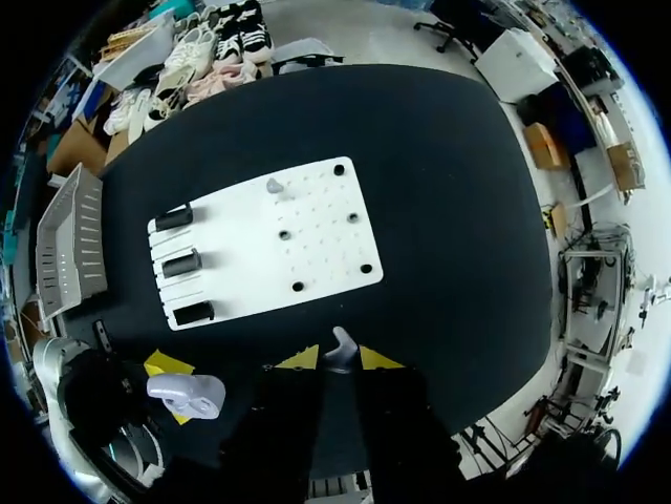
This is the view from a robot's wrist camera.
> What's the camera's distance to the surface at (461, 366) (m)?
About 0.289 m.
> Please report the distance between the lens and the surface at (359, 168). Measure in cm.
Maybe 26.0 cm.
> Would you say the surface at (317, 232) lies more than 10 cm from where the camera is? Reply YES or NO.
YES
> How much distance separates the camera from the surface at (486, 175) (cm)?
About 28.3 cm from the camera.
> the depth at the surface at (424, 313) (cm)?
Close to 27.6 cm.
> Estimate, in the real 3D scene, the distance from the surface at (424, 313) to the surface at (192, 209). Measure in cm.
~33.2 cm
